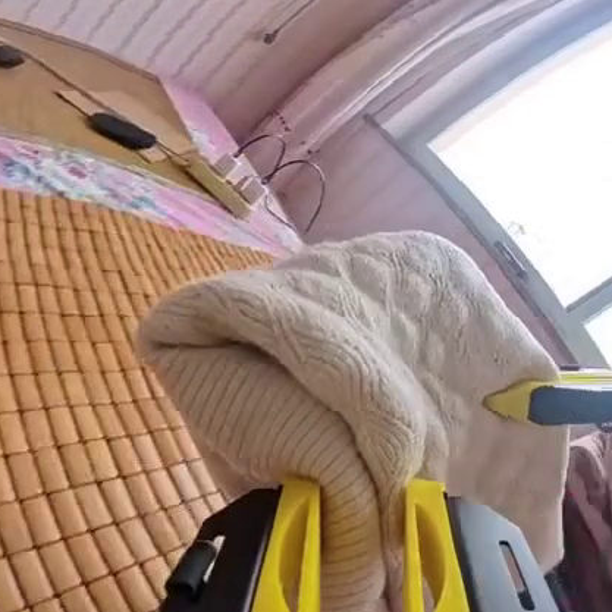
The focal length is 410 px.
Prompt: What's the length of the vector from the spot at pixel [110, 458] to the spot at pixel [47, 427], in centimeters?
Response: About 6.3 centimeters, straight-line.

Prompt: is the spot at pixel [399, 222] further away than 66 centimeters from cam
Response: Yes.

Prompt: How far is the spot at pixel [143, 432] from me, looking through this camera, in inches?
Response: 15.1 inches from the camera.

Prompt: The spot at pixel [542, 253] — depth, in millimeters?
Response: About 1355 millimeters from the camera.

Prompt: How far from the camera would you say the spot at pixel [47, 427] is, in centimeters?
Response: The depth is 31.9 centimeters.

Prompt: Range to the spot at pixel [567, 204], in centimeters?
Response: About 134.6 centimeters.

